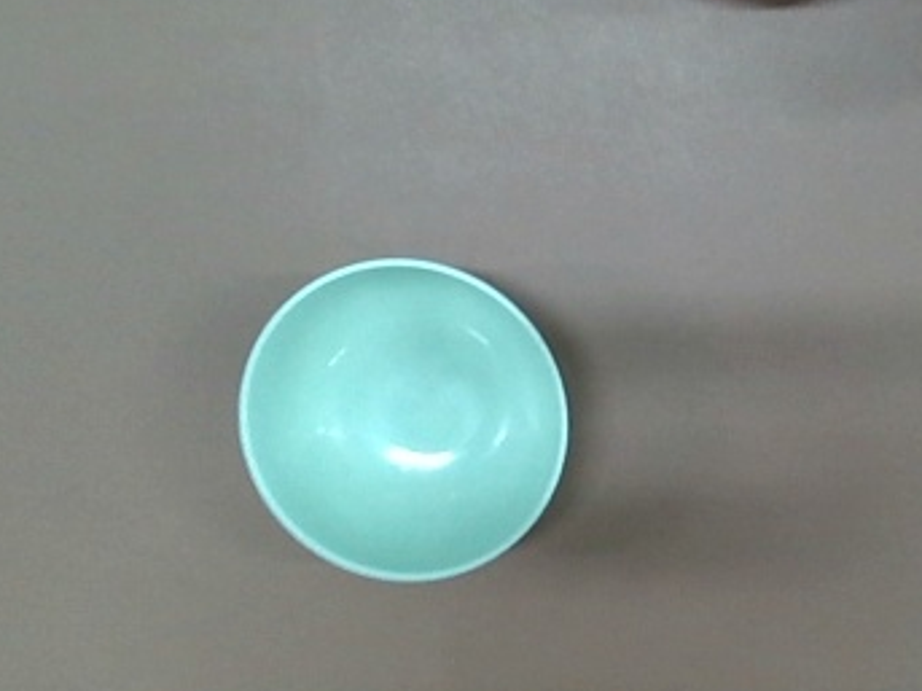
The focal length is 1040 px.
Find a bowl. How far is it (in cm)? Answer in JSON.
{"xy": [401, 407], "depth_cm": 46.6}
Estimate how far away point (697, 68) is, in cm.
44.2
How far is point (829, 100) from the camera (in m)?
0.444
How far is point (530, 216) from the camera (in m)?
0.458
